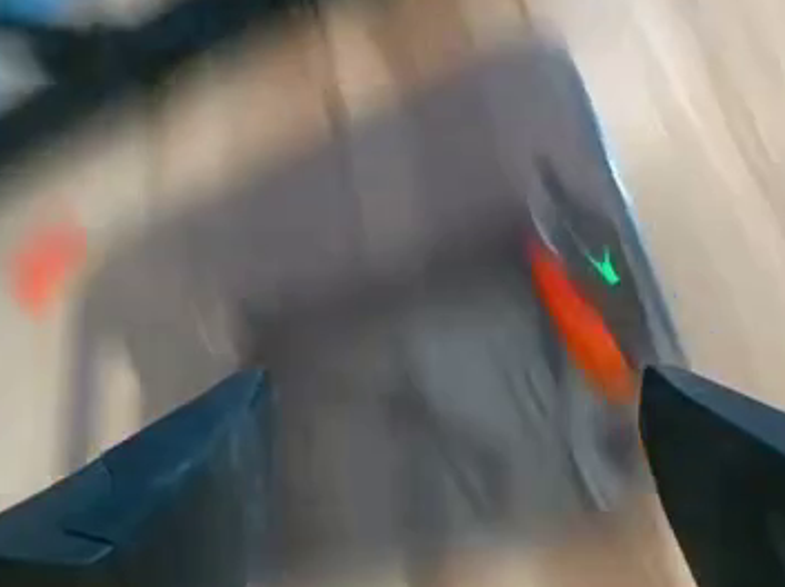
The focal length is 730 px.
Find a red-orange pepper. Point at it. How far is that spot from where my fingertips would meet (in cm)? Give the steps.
Where the fingertips would meet: pixel (473, 397), depth ~ 10.9 cm
Red-orange pepper: pixel (572, 325), depth ~ 25.3 cm
Ahead = object depth - fingertip depth = 25.3 - 10.9 = 14.4 cm
Right of the fingertips ~ 4.8 cm
Down from the fingertips ~ 0.0 cm
Distance = sqrt(ahead**2 + right**2 + down**2) = sqrt(14.4**2 + 4.8**2 + 0.0**2) = 15.2 cm
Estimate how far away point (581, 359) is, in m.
0.25
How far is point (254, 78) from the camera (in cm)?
39.7
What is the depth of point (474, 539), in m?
0.24
